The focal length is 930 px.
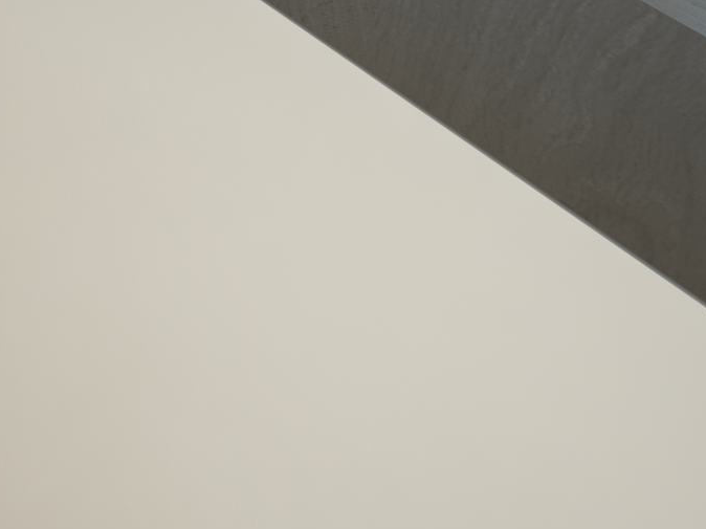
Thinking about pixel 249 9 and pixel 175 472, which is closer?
pixel 249 9

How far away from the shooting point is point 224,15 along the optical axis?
0.66ft

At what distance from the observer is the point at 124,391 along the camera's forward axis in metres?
0.31

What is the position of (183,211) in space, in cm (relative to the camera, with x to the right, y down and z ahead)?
(-4, -1, 24)

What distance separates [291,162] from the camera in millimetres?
207

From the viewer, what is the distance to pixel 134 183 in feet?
0.83

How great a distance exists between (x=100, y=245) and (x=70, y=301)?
36 millimetres

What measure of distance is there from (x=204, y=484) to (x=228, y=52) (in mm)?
149

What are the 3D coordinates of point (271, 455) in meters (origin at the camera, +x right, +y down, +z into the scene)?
(-0.02, 0.05, 0.26)

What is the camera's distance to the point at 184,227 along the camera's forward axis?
0.25m

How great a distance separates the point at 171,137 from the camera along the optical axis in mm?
233

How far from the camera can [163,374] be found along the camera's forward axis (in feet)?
0.94

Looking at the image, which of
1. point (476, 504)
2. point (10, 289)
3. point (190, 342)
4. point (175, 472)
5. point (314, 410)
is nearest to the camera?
point (476, 504)

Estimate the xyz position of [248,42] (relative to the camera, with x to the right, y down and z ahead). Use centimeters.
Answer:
(-2, -5, 20)

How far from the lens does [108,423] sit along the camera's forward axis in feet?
1.07

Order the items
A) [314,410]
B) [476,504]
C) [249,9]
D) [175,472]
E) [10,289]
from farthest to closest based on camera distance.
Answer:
[10,289], [175,472], [314,410], [476,504], [249,9]

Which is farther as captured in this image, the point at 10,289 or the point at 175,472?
the point at 10,289

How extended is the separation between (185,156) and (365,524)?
0.35 ft

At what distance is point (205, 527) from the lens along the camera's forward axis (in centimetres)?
31

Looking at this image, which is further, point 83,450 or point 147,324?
point 83,450

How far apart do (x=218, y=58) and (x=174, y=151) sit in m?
0.04

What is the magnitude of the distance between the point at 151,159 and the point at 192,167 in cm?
2

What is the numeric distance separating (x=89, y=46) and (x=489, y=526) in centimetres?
15
